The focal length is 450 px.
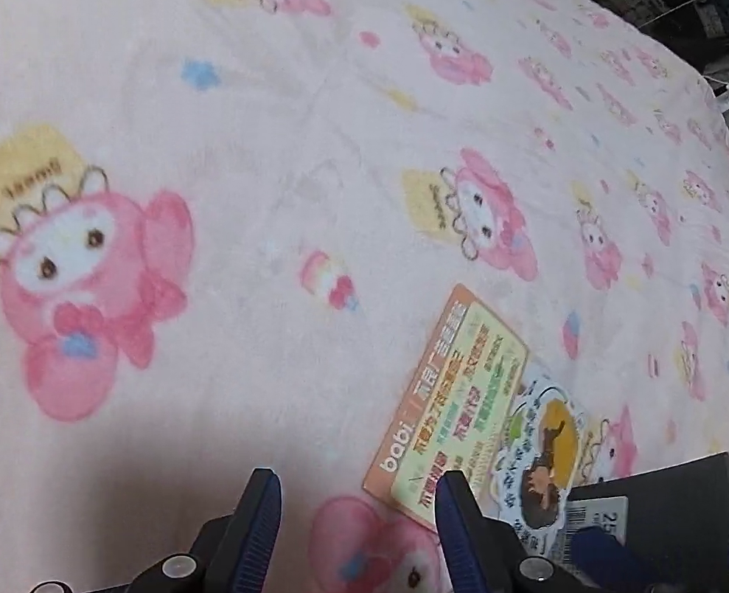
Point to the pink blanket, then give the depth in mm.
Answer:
(135, 106), 161 mm

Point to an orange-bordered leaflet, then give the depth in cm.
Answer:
(456, 402), 18.6 cm

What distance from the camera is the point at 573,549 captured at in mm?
183

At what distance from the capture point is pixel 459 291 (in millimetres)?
213

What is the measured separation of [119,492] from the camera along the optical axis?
0.112m

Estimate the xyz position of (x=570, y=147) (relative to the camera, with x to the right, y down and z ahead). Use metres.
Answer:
(0.190, -0.144, 0.378)

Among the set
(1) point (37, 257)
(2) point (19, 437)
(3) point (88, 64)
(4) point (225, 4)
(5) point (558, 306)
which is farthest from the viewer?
(5) point (558, 306)

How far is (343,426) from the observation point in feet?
0.518

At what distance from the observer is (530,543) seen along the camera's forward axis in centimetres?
17.8

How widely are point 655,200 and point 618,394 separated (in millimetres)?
323

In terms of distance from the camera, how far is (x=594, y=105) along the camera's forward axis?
1.650 ft

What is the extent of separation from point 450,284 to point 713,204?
622 mm

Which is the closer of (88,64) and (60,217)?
(60,217)

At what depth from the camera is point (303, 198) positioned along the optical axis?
188 millimetres

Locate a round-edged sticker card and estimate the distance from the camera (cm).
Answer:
(548, 453), 20.7 cm

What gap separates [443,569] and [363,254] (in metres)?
0.134

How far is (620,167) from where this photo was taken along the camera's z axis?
44.9cm

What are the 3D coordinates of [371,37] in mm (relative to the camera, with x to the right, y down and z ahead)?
(6, -176, 270)

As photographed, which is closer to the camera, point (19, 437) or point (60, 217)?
point (19, 437)

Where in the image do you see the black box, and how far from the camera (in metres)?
(688, 498), 0.151 metres

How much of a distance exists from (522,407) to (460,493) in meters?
0.121
